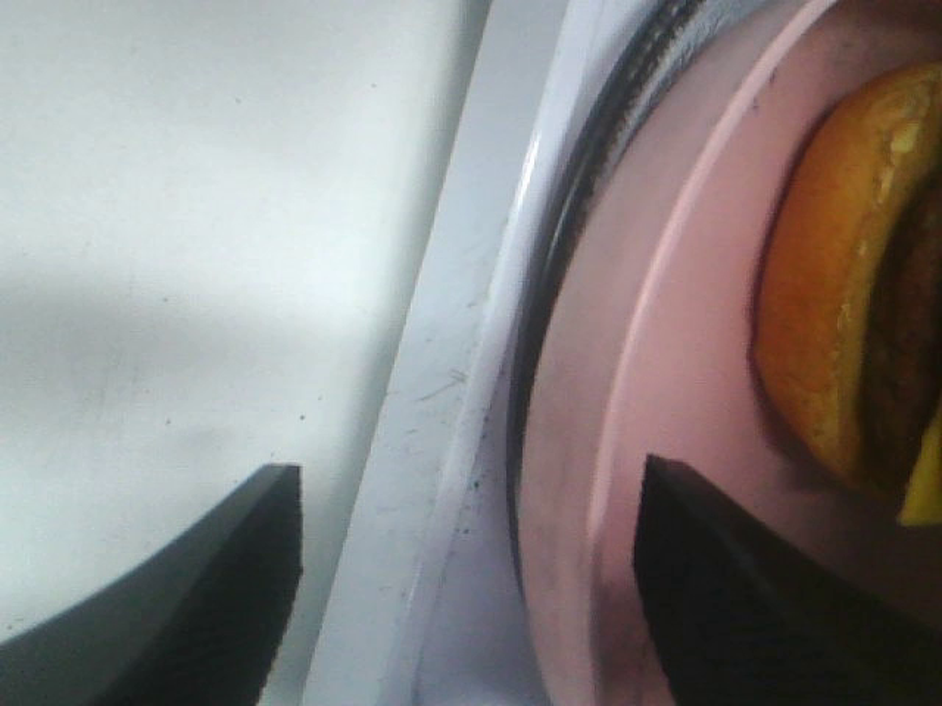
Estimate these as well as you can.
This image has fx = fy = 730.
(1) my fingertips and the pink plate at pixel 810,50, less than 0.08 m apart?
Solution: no
